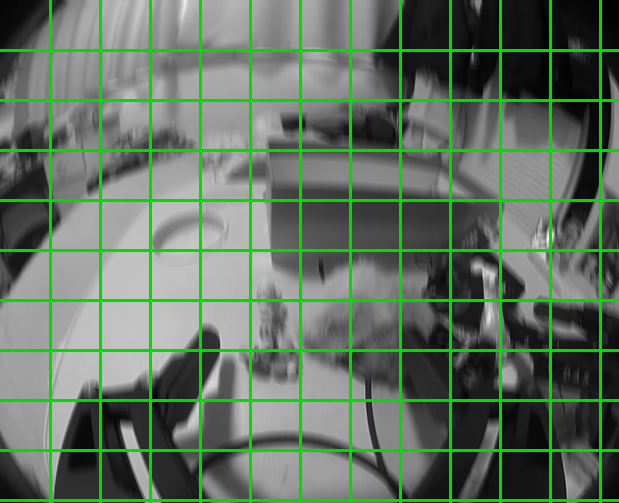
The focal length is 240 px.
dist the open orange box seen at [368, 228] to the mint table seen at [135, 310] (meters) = 0.18
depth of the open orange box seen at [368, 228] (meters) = 0.17
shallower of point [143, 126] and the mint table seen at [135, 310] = mint table seen at [135, 310]
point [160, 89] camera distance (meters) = 0.89
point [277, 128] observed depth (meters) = 0.90
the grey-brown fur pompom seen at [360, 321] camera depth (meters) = 0.11
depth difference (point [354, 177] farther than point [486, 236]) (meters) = 0.12
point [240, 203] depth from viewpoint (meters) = 0.25
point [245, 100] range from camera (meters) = 1.07
